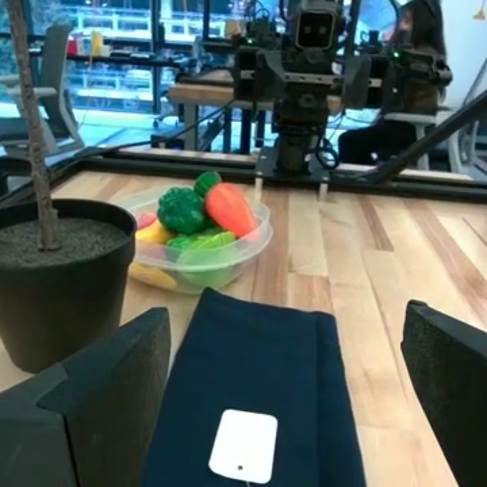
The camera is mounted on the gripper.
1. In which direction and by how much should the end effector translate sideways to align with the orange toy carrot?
left 1 inch
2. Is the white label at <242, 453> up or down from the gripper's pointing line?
down
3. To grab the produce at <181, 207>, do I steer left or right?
left
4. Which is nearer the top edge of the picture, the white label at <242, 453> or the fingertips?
the fingertips
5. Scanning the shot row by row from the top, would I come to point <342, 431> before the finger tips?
no
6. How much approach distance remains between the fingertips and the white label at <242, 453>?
approximately 4 inches
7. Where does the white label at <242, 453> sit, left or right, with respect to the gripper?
left
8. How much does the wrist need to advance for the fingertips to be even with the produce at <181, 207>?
approximately 13 inches
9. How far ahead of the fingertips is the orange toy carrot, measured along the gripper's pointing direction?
approximately 13 inches
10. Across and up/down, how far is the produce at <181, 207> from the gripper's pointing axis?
left 3 inches / down 2 inches
